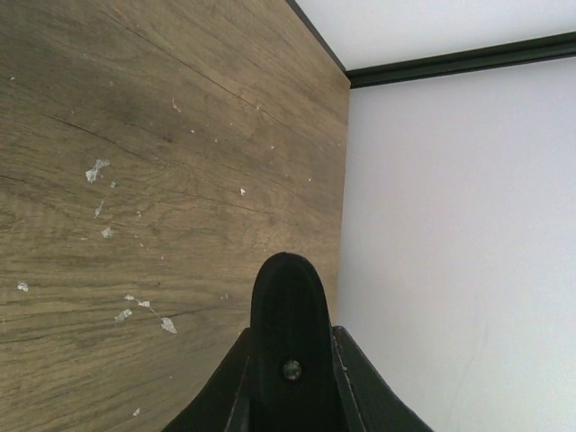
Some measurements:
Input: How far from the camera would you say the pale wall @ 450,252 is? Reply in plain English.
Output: Looks like 63.9 centimetres.
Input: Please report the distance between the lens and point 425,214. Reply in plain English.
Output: Roughly 66.5 centimetres.
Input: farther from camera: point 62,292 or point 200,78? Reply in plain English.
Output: Probably point 200,78.
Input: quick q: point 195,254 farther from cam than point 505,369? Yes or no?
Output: No.
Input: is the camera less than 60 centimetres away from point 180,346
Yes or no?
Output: Yes.
